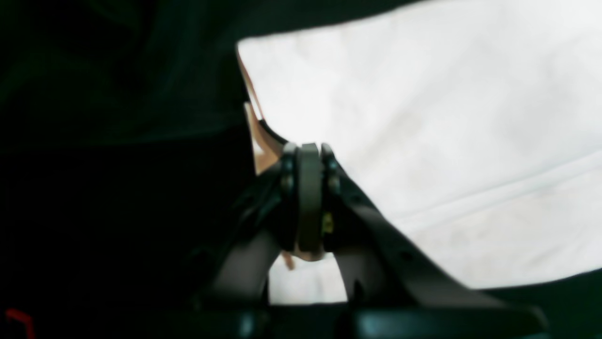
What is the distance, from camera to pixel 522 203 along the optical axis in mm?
168

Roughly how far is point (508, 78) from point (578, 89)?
4.1 cm

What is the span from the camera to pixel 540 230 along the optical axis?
16.6 centimetres

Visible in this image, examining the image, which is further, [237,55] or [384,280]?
[237,55]

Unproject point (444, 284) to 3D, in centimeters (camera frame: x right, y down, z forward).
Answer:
(3.0, 2.5, 5.6)

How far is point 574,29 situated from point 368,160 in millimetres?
149

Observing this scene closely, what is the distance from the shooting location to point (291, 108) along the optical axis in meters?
0.17

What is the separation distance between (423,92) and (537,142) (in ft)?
0.26

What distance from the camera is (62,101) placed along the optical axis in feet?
0.54

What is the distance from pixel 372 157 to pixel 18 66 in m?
0.23

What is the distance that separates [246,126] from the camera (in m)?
0.17

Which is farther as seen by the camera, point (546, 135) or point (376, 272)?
point (546, 135)

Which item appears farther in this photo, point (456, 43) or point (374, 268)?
point (456, 43)

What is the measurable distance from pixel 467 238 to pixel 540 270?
0.05m

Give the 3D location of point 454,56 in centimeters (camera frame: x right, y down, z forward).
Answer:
(9.5, -7.5, 16.3)

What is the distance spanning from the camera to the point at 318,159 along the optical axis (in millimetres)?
102

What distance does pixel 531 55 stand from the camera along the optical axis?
6.23 inches

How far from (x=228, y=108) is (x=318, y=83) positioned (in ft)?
0.20

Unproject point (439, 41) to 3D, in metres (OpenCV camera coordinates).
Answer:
(0.085, -0.084, 0.162)

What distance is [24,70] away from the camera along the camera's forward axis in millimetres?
156

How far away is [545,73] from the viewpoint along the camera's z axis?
158mm
